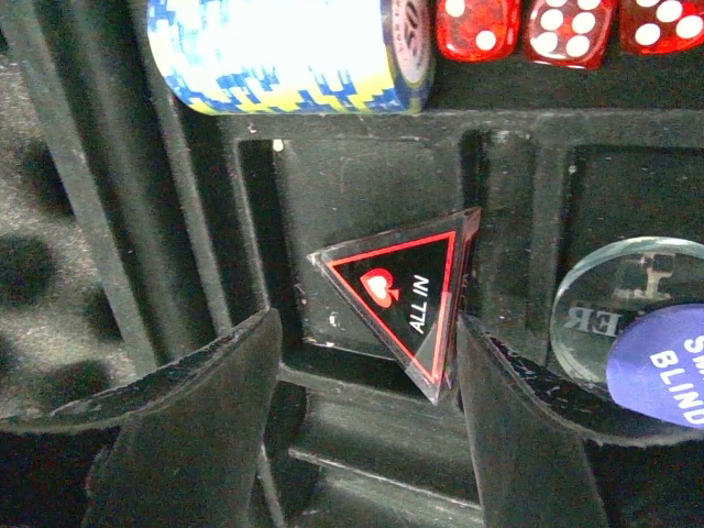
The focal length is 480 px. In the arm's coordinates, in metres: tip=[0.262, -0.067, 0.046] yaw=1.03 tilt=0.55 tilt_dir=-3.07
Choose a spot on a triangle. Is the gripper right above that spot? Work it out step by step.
Triangle: at (393, 270)
Going straight down, the gripper lands at: (382, 303)
Gap right in the image: about 0.004 m
Gap up in the image: about 0.013 m
Image right, in the arm's axes = (cos(yaw), sin(yaw)) = (cos(1.03), sin(1.03)) = (0.515, 0.857)
Image up, in the arm's axes = (-sin(yaw), cos(yaw)) = (-0.857, 0.515)
Move = gap right * image right + gap up * image up = 0.004 * (0.515, 0.857) + 0.013 * (-0.857, 0.515) = (-0.009, 0.010) m
Target = tip + move = (0.262, -0.067) + (-0.009, 0.010) = (0.253, -0.057) m
Distance to move = sqrt((-0.009)^2 + 0.010^2) = 0.013 m
Lined up (within 0.02 m)? 0.013 < 0.02, so yes
